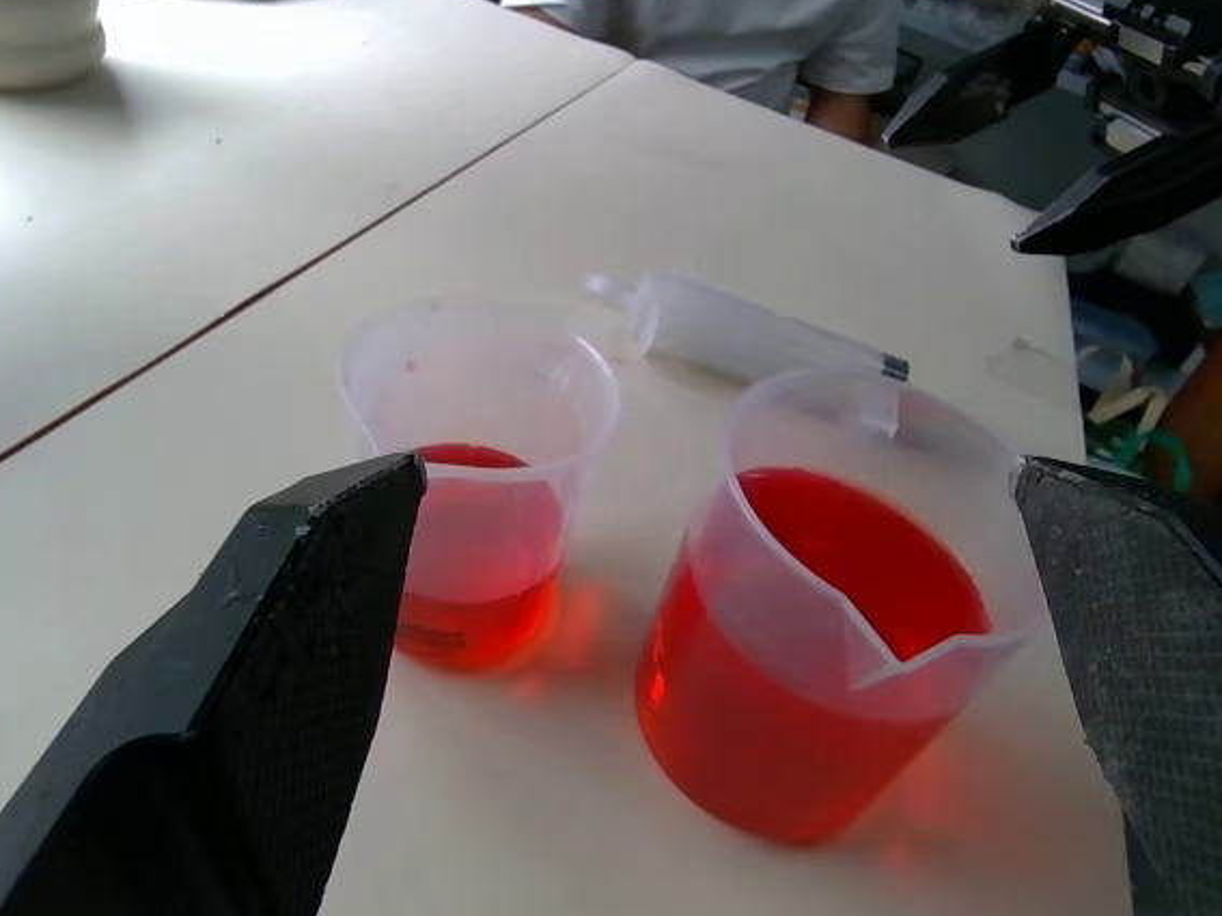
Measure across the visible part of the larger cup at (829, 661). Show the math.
Actual span ≈ 13.0 cm
Edges: (760, 836), (935, 399)
Span in pixels = √((935 − 760)² + (836 − 399)²) = 471 px
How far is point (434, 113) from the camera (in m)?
0.545
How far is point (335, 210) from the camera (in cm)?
43.2
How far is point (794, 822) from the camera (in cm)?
22.9
